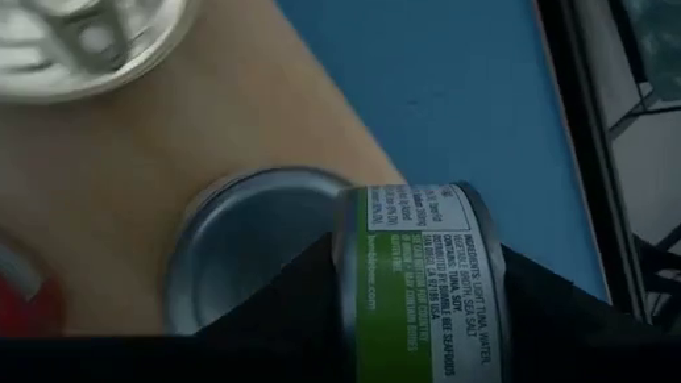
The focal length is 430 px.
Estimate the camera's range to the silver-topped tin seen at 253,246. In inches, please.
5.4 inches.

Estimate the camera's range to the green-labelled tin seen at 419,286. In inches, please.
3.1 inches.

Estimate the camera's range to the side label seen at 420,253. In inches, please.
3.2 inches.

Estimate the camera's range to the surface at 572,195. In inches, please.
12.8 inches.

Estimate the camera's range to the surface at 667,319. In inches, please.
71.1 inches.

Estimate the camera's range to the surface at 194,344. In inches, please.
1.5 inches.

